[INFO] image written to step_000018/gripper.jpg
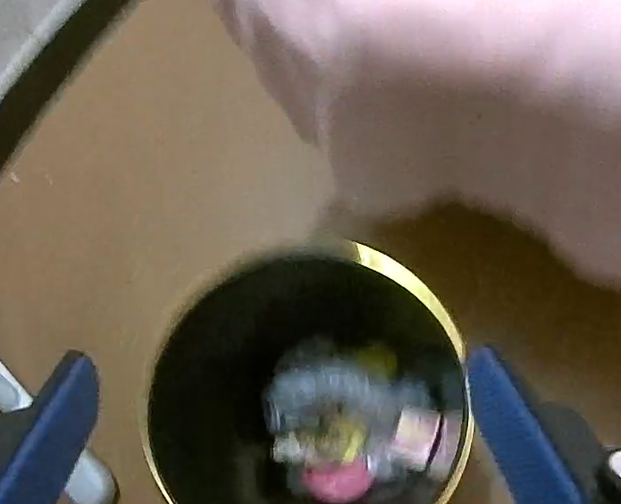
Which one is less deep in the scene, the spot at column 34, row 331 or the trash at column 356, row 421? trash at column 356, row 421
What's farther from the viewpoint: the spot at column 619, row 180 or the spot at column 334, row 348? spot at column 334, row 348
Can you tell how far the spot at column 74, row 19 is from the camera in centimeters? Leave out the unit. 88.2
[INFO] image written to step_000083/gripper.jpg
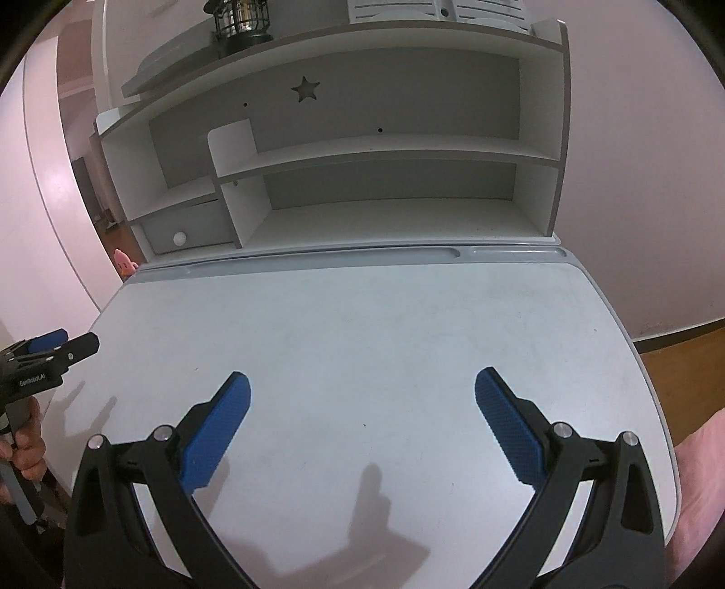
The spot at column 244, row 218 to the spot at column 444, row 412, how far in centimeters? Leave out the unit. 40.8
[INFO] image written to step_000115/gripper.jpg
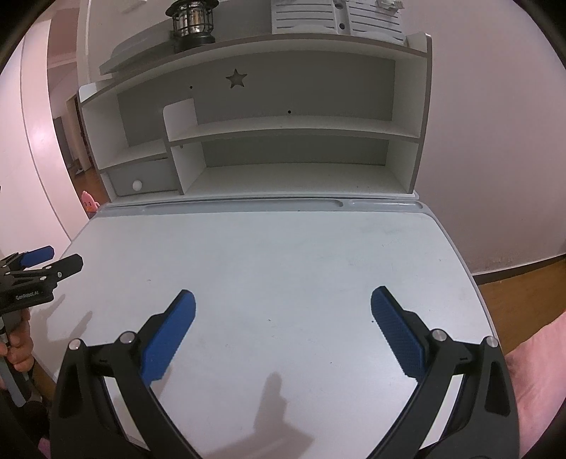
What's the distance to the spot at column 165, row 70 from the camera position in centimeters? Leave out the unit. 32.9
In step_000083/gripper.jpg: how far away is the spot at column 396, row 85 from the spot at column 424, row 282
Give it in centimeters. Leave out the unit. 32.8
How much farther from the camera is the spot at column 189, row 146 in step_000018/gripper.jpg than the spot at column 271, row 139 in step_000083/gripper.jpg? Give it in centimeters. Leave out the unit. 37.1
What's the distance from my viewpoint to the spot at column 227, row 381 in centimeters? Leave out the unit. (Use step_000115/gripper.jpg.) 16.4
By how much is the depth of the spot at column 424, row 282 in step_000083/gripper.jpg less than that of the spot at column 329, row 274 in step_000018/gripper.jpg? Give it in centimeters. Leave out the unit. 14.1
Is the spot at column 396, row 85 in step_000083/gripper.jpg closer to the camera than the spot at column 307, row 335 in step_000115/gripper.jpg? no
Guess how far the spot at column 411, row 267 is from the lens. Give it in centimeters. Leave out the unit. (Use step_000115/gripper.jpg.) 25.6
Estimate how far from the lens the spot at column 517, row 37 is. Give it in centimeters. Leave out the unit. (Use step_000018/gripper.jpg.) 25.4
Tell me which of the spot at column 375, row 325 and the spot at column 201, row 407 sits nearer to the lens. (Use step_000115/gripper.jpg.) spot at column 201, row 407
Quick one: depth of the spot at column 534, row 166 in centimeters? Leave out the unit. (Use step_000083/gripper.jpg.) 34.8
